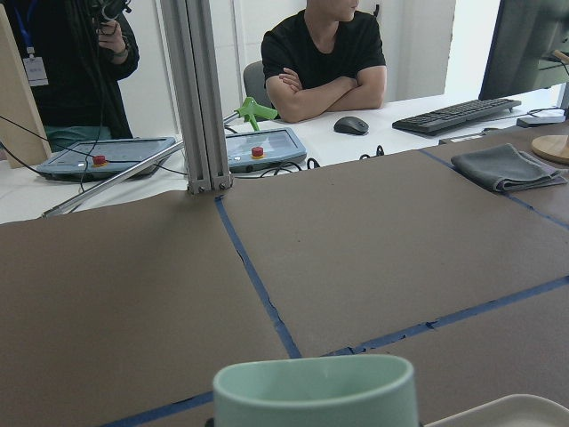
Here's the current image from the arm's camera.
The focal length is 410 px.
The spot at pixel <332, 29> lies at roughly 140.6 centimetres from the camera.
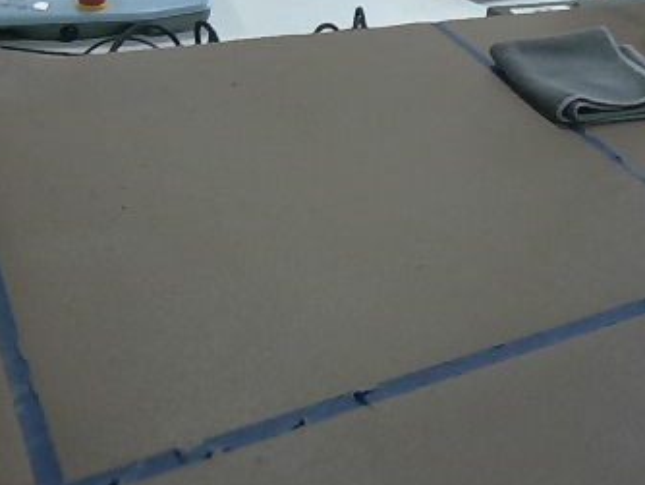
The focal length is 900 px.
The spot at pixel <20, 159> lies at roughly 55.5 centimetres from the camera.
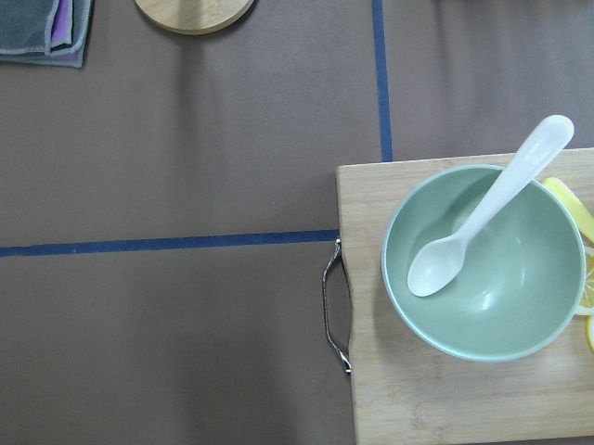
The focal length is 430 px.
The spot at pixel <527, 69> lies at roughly 39.9 centimetres from the camera.
